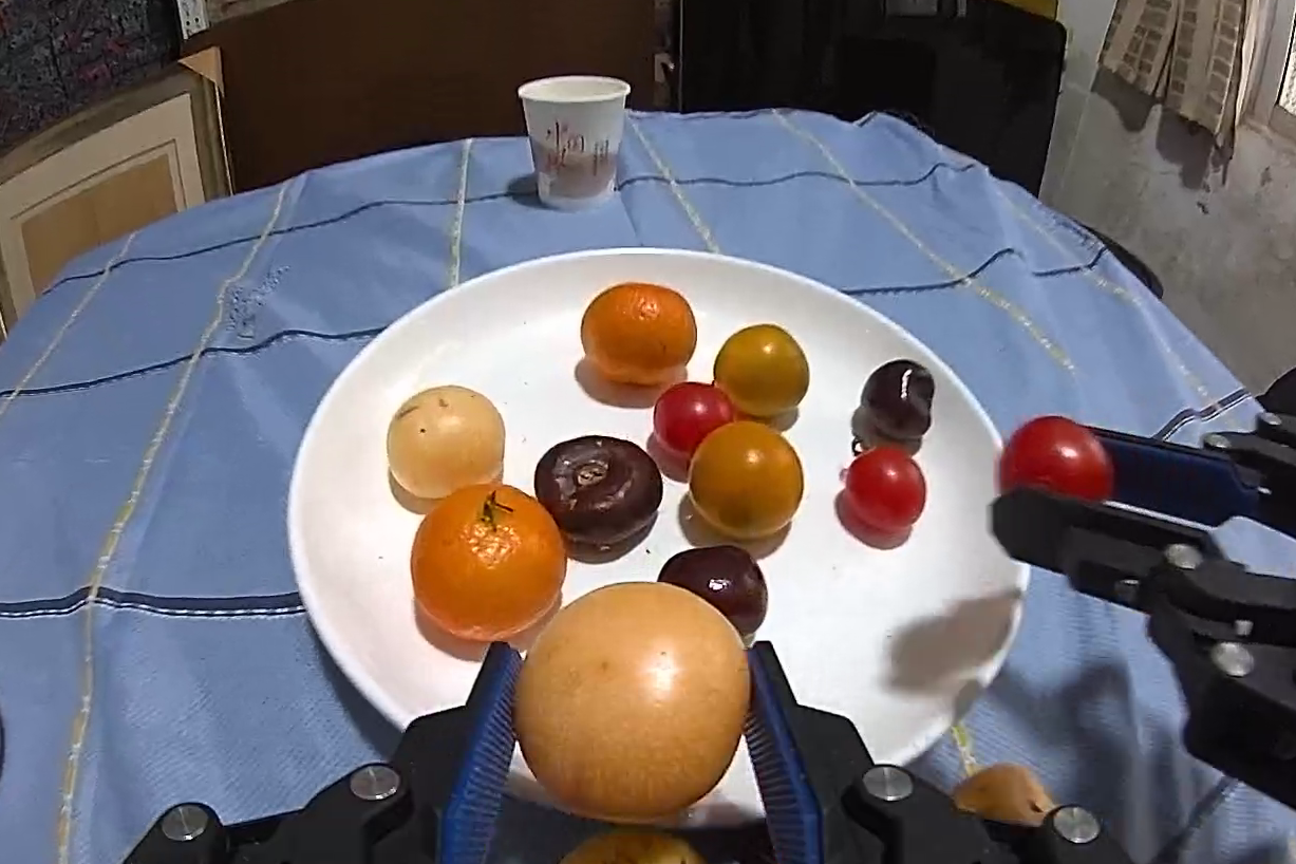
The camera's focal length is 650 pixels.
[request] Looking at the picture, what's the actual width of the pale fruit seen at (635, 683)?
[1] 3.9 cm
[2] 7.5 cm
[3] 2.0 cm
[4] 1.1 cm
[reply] 1
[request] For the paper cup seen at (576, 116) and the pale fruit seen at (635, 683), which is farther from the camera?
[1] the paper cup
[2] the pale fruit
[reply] 1
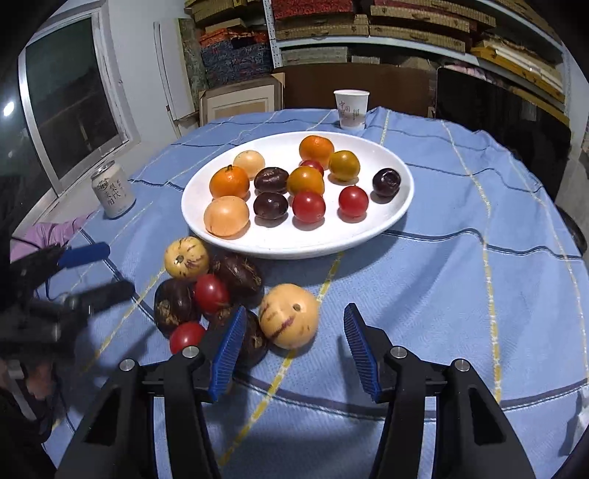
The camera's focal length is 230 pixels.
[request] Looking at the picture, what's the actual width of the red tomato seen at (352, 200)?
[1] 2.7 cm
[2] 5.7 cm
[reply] 1
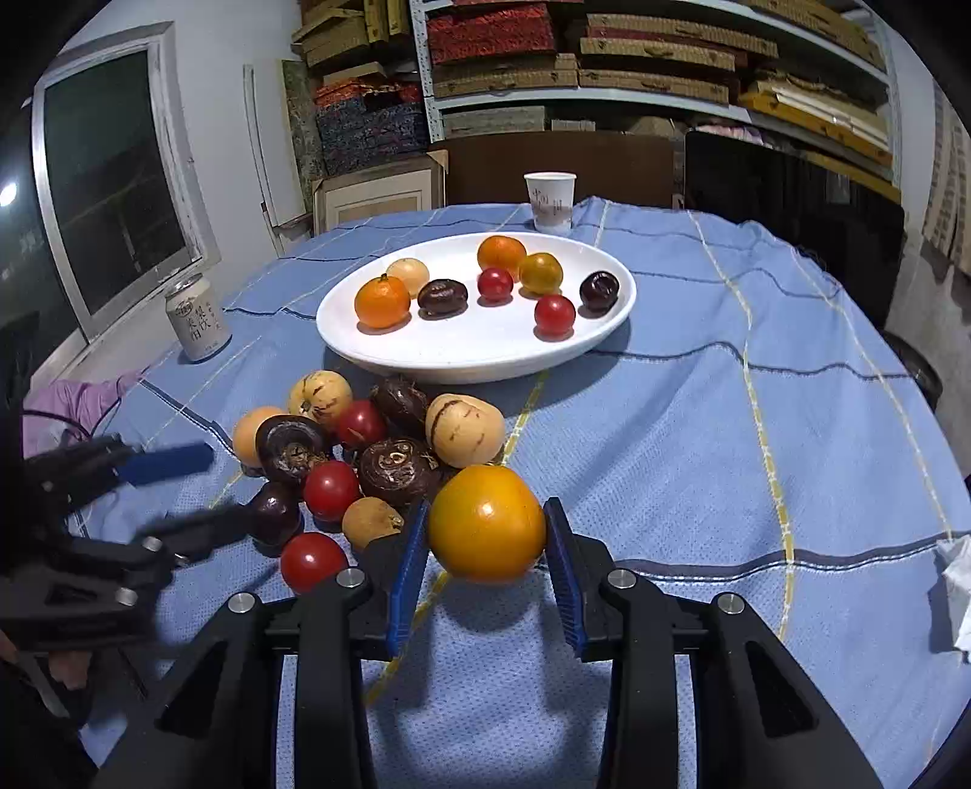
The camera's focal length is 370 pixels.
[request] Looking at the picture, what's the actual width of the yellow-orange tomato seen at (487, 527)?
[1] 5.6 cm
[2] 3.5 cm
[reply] 2
